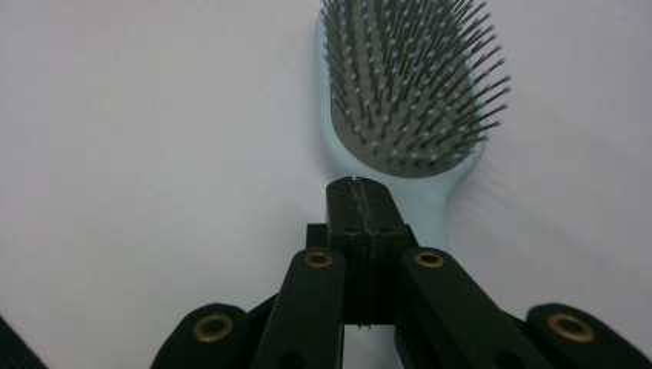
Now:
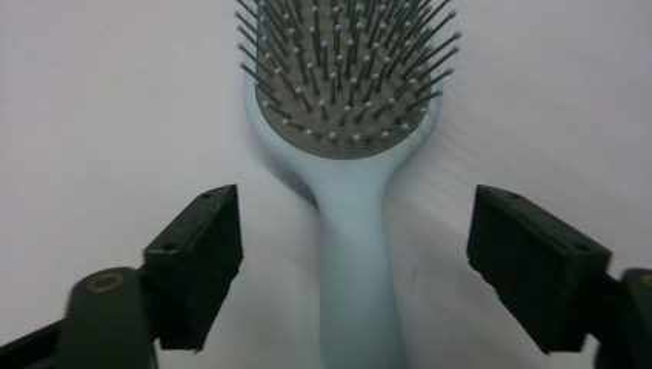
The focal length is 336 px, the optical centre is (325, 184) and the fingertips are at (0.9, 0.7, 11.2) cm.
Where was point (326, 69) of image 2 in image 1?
[391, 91]
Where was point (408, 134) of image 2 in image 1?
[460, 159]
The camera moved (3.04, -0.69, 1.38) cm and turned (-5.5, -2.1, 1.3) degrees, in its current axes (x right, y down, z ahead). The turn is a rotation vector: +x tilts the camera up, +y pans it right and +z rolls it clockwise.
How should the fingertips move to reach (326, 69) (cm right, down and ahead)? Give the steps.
Same point in image 1: (391, 91)
Lens distortion: small
Without the rotation = (391, 91) rotated by (5.5, 2.1, -1.3) degrees = (404, 53)
Parallax in x = 404 - 326 = 78 px
Pixels from centre = 404 - 325 = 79 px
Depth = (focal length × move right - pixels from centre × move ahead) / parallax = (336 × 3.04 - 79 × 1.38) / 78 = (1021.44 - 109.02) / 78 = 912.42 / 78 = 11.7 cm
Right of the camera = (x - centre x) × depth / focal length = (326 - 325) × 11.7 / 336 = 0.0 cm
Down from the camera = (y - centre y) × depth / focal length = (69 - 184) × 11.7 / 336 = -4.0 cm
From the fingertips = (right, down, depth) - fingertips = (0.0, -4.0, 11.7) - (0.9, 0.7, 11.2) = (-0.9, -4.7, 0.5) cm
Between the fingers? no
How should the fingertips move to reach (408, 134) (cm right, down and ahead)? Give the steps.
Same point in image 1: (460, 159)
Lens distortion: small
Without the rotation = (460, 159) rotated by (5.5, 2.1, -1.3) degrees = (475, 122)
Parallax in x = 475 - 408 = 67 px
Pixels from centre = 475 - 325 = 150 px
Depth = (focal length × move right - pixels from centre × move ahead) / parallax = (336 × 3.04 - 150 × 1.38) / 67 = (1021.44 - 207) / 67 = 814.44 / 67 = 12.2 cm
Right of the camera = (x - centre x) × depth / focal length = (408 - 325) × 12.2 / 336 = 3.0 cm
Down from the camera = (y - centre y) × depth / focal length = (134 - 184) × 12.2 / 336 = -1.8 cm
From the fingertips = (right, down, depth) - fingertips = (3.0, -1.8, 12.2) - (0.9, 0.7, 11.2) = (2.1, -2.5, 1.0) cm
Between the fingers? no
